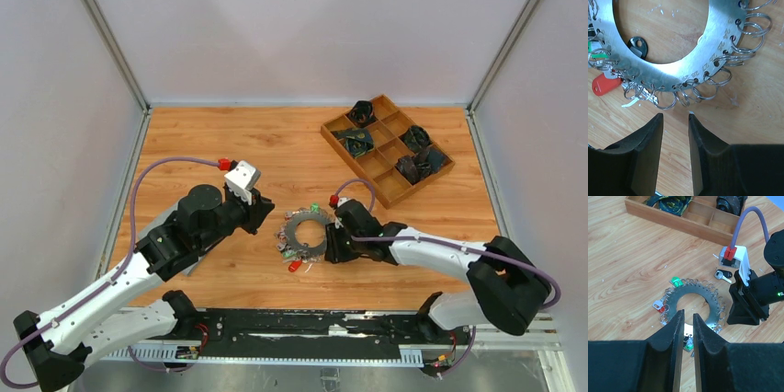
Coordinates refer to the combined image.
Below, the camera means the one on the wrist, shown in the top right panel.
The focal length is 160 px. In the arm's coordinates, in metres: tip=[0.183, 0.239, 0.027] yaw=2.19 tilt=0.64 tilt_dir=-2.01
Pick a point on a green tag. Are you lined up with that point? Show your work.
Green tag: pixel (595, 47)
Spot straight below the gripper: (681, 111)
Offset right in the picture ≈ -0.092 m
Offset up in the picture ≈ 0.063 m
Picture right, in the arm's axes = (cos(yaw), sin(yaw)) = (cos(2.19), sin(2.19)) = (-0.580, 0.814)
Picture up, in the arm's axes = (-sin(yaw), cos(yaw)) = (-0.814, -0.580)
Move = offset right × picture right + offset up × picture up = -0.092 × (-0.580, 0.814) + 0.063 × (-0.814, -0.580) = (0.002, -0.111) m
Goal = tip + move = (0.183, 0.239) + (0.002, -0.111) = (0.185, 0.128) m
Distance to move = √(0.002² + (-0.111)²) = 0.111 m
Lined up (within 0.02 m)? 0.111 ≥ 0.02, so no
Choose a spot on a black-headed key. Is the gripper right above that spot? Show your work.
Black-headed key: pixel (639, 46)
Spot straight below the gripper: (681, 111)
Offset right in the picture ≈ -0.043 m
Offset up in the picture ≈ 0.064 m
Picture right, in the arm's axes = (cos(yaw), sin(yaw)) = (cos(2.19), sin(2.19)) = (-0.580, 0.814)
Picture up, in the arm's axes = (-sin(yaw), cos(yaw)) = (-0.814, -0.580)
Move = offset right × picture right + offset up × picture up = -0.043 × (-0.580, 0.814) + 0.064 × (-0.814, -0.580) = (-0.027, -0.072) m
Goal = tip + move = (0.183, 0.239) + (-0.027, -0.072) = (0.156, 0.167) m
Distance to move = √((-0.027)² + (-0.072)²) = 0.077 m
Lined up (within 0.02 m)? 0.077 ≥ 0.02, so no
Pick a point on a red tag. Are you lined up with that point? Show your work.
Red tag: pixel (606, 85)
Spot straight below the gripper: (681, 111)
Offset right in the picture ≈ -0.088 m
Offset up in the picture ≈ 0.022 m
Picture right, in the arm's axes = (cos(yaw), sin(yaw)) = (cos(2.19), sin(2.19)) = (-0.580, 0.814)
Picture up, in the arm's axes = (-sin(yaw), cos(yaw)) = (-0.814, -0.580)
Move = offset right × picture right + offset up × picture up = -0.088 × (-0.580, 0.814) + 0.022 × (-0.814, -0.580) = (0.033, -0.084) m
Goal = tip + move = (0.183, 0.239) + (0.033, -0.084) = (0.216, 0.155) m
Distance to move = √(0.033² + (-0.084)²) = 0.090 m
Lined up (within 0.02 m)? 0.090 ≥ 0.02, so no
